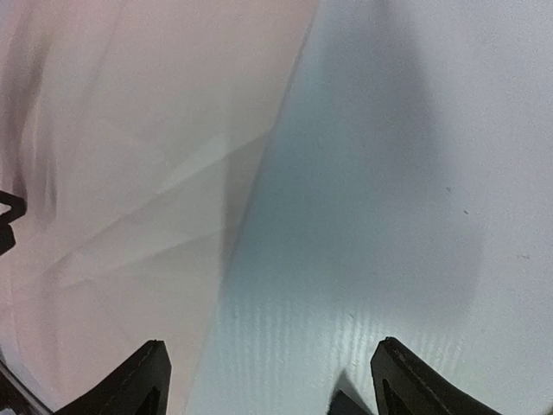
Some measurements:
From the lens, the paper @ (130, 156) is about 171 millimeters away.
From the viewpoint of this photo, the bare white counter @ (449, 260) is 117 millimeters away.
The range from the camera to the point at (451, 280) is 117 millimeters.
Of the point at (239, 29) and the point at (74, 207), the one with the larger depth is the point at (74, 207).
The point at (28, 249) sits 232 millimeters from the camera.
From where the picture was taken, the point at (375, 51) is about 121 millimeters away.
